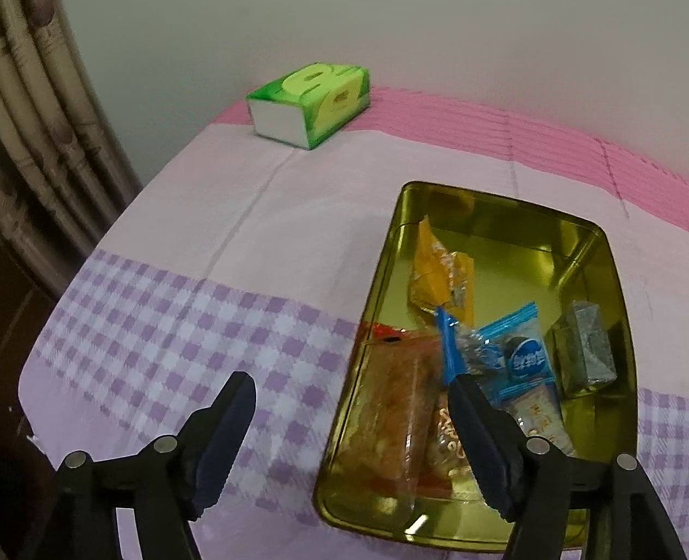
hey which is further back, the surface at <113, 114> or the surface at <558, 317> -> That would be the surface at <113, 114>.
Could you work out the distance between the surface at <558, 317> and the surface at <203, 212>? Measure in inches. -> Straight line: 13.5 in.
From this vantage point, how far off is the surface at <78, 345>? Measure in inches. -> About 9.5 in from the camera.
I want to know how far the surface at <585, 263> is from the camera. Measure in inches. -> Around 9.5 in.
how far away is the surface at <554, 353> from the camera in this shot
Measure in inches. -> It's roughly 8.4 in from the lens.
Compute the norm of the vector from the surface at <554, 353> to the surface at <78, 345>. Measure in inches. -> I get 16.2 in.
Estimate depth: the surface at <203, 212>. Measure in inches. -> About 12.8 in.
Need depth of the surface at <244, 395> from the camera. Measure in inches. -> The depth is 3.9 in.
